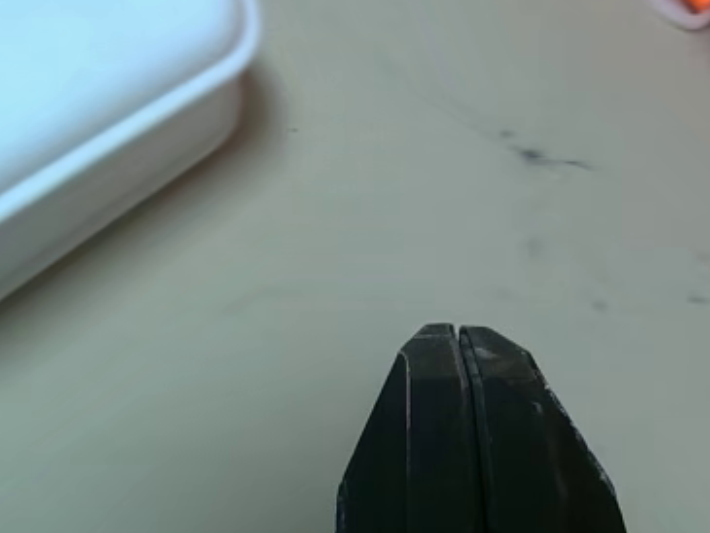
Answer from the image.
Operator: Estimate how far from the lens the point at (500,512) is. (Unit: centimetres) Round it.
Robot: 8 cm
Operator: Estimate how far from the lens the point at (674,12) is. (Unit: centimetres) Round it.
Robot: 20 cm
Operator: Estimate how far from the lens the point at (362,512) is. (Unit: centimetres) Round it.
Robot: 8 cm
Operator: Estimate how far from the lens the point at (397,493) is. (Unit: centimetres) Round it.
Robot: 8 cm
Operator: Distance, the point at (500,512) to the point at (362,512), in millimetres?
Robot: 15 mm
